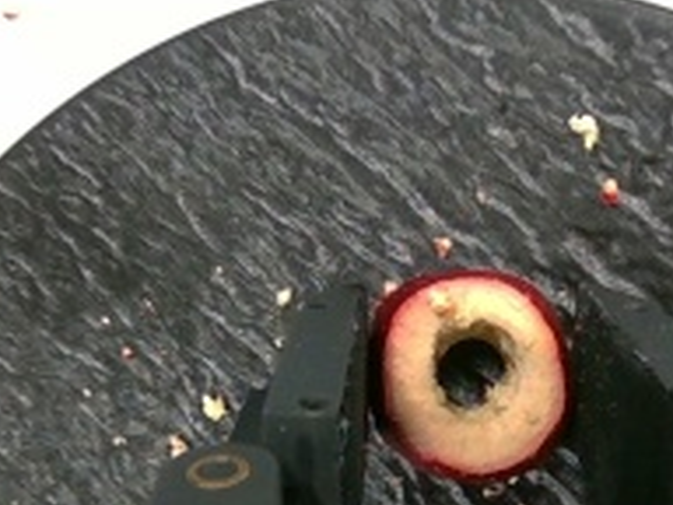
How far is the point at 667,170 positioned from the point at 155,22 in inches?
4.40

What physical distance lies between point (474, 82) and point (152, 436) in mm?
82

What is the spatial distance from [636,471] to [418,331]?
0.028 meters

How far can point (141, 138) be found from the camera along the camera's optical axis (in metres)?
0.139

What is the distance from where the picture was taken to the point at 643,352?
76 millimetres

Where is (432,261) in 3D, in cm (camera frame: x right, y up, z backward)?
(1.6, -0.2, -12.5)

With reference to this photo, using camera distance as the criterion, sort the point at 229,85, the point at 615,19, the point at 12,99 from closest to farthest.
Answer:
the point at 615,19, the point at 229,85, the point at 12,99

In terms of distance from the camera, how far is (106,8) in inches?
6.87

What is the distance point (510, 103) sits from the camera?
0.121 m

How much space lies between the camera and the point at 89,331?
5.54 inches

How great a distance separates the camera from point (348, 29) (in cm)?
12.9

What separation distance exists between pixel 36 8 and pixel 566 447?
149 mm

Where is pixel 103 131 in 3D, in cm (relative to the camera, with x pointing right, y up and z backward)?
(-4.1, 2.1, -14.1)

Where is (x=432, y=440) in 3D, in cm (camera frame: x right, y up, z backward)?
(1.1, -2.1, -8.3)

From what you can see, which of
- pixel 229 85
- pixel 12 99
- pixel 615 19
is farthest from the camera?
pixel 12 99

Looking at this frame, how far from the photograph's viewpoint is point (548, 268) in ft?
0.389

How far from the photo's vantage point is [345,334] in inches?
3.43

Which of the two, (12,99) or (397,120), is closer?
(397,120)

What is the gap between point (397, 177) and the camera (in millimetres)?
128

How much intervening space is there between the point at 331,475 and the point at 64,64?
0.135 meters

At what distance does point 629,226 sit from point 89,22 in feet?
0.410

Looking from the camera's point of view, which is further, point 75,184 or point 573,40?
point 75,184

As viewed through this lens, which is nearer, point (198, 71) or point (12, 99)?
point (198, 71)
